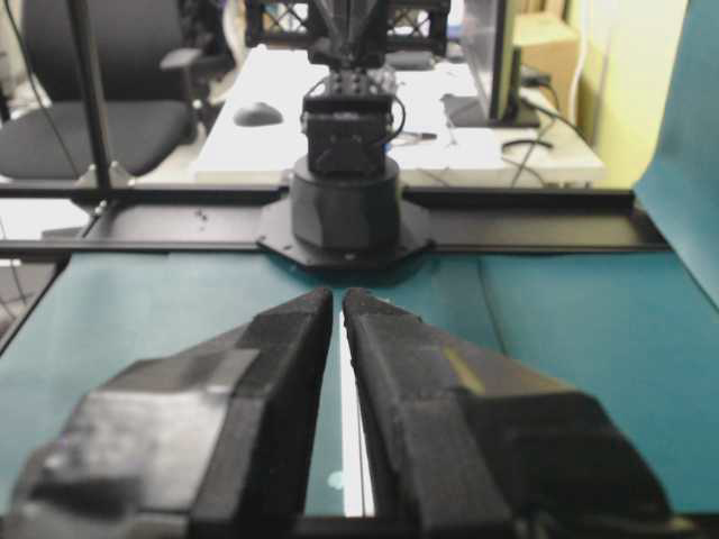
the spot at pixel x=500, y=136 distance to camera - 1129mm
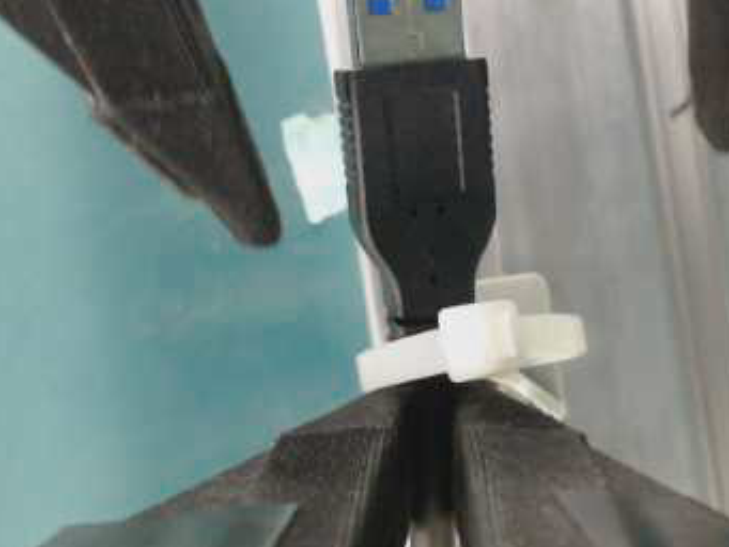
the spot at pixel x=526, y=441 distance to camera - 124mm
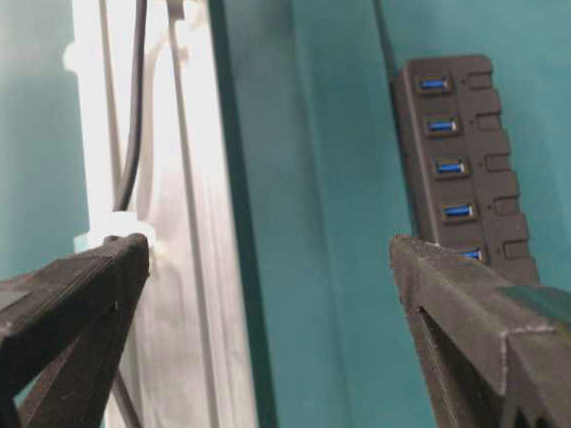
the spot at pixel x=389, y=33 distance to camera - 337mm
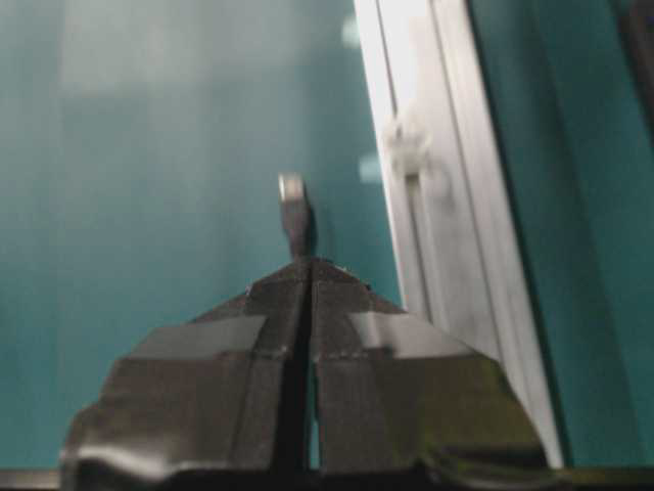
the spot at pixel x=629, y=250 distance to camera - 343mm
